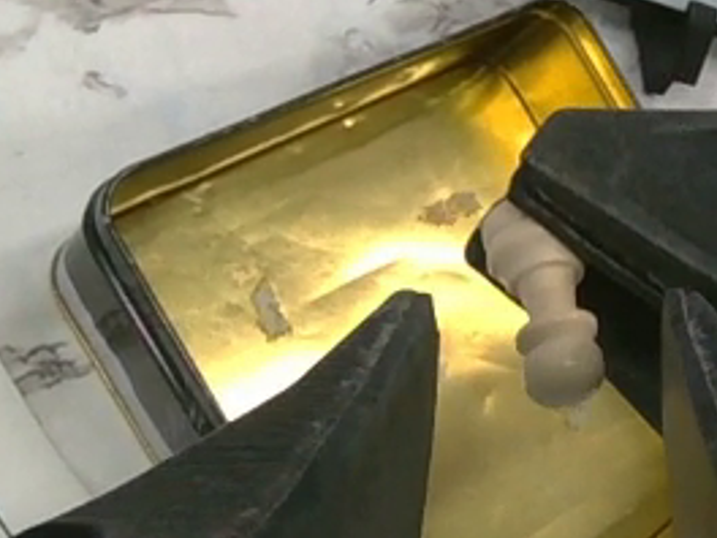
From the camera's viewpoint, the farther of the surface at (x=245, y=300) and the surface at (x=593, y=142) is the surface at (x=245, y=300).
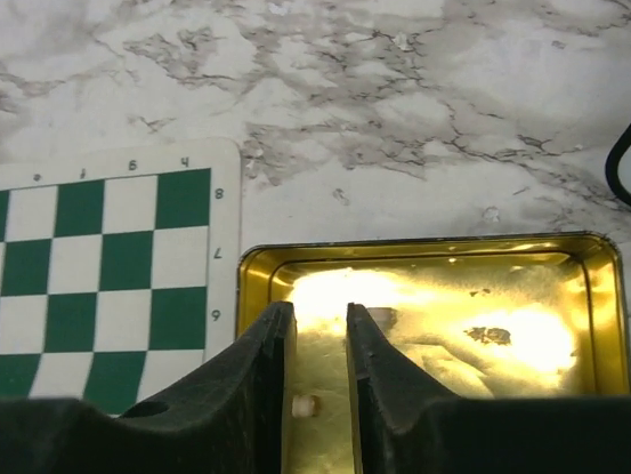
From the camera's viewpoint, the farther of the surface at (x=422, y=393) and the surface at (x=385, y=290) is the surface at (x=385, y=290).
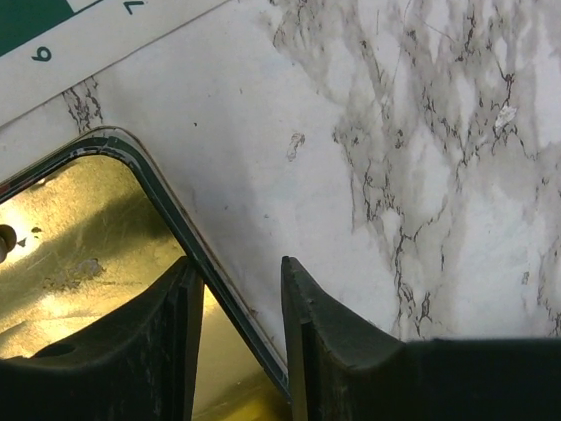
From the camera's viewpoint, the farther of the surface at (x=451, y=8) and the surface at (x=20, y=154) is the surface at (x=451, y=8).
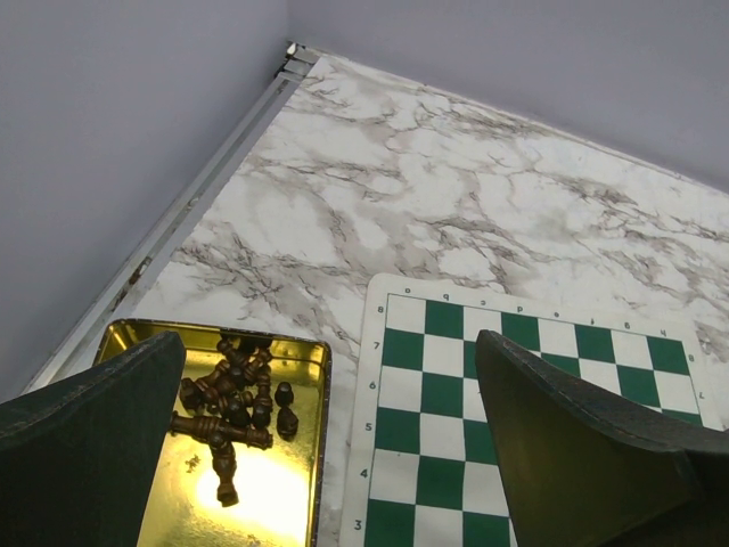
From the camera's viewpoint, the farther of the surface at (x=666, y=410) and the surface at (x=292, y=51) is the surface at (x=292, y=51).
